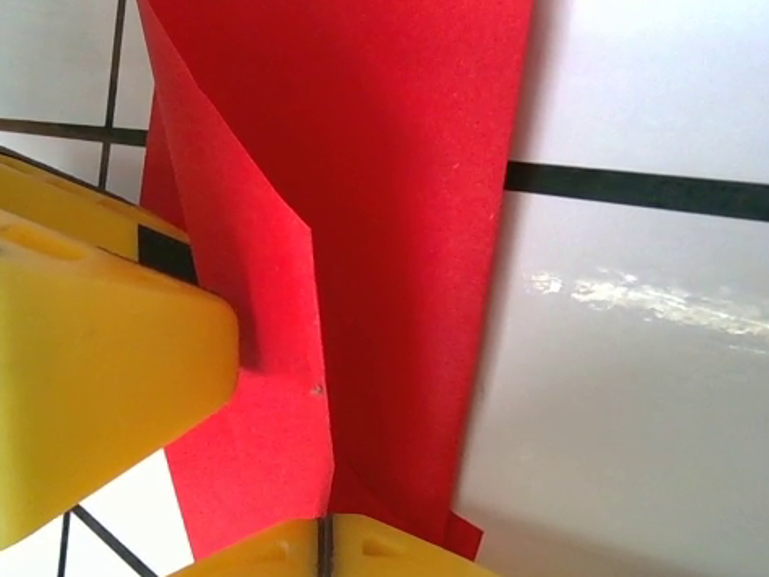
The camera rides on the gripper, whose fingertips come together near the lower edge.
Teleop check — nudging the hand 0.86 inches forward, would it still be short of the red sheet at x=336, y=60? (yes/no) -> yes
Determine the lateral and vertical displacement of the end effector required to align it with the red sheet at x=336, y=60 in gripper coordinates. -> 0.1 inches to the right, then 2.5 inches up
